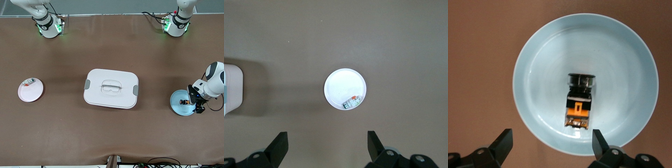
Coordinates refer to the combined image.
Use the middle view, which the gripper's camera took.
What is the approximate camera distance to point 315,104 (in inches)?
24.25

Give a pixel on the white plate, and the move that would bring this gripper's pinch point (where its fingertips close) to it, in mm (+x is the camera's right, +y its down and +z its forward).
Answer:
[339, 87], offset (24, -46, 439)

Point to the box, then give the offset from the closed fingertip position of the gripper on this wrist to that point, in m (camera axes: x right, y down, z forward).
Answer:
(232, 90), offset (-0.397, -0.037, 0.359)

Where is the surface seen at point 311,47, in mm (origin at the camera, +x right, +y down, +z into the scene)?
(-107, -158, 585)

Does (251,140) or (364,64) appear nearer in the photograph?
(364,64)

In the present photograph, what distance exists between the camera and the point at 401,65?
59.4cm

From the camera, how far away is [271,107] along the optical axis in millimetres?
618

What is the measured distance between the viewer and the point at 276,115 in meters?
0.622

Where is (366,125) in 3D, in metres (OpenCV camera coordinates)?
(0.135, 0.192, 0.628)

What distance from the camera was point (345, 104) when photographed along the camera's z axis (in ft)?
1.949

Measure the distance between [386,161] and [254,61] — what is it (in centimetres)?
65.6

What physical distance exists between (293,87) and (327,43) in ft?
0.797

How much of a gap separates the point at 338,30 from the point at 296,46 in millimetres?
192

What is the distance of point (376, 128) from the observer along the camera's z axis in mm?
630

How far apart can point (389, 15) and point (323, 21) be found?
0.279 m

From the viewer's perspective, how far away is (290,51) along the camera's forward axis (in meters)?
0.587

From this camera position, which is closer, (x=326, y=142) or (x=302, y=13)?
(x=302, y=13)

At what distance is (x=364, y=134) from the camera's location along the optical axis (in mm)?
634
